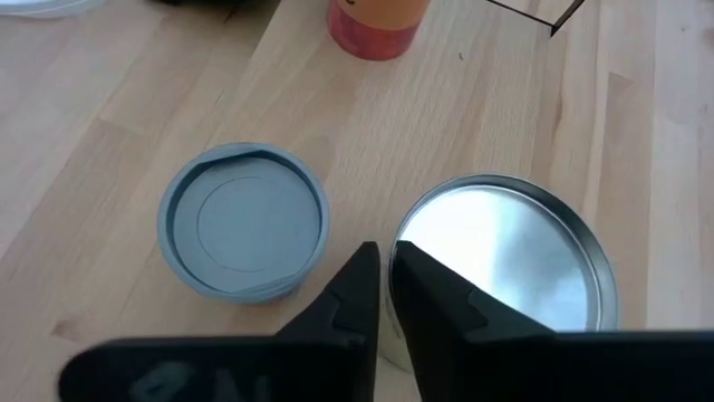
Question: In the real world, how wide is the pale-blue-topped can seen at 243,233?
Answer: 6.3 cm

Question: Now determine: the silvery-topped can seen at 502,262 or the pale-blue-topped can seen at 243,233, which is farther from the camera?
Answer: The pale-blue-topped can

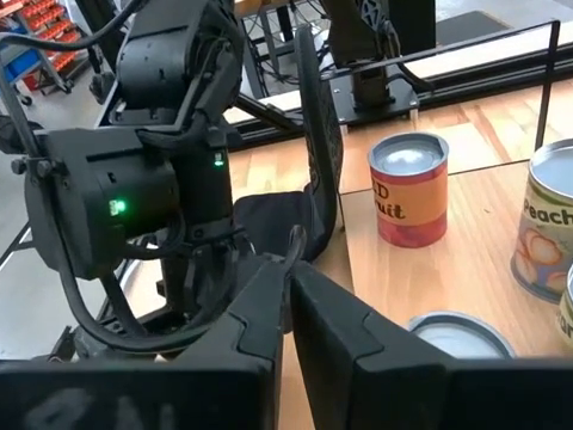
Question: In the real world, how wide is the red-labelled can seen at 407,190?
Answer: 6.0 cm

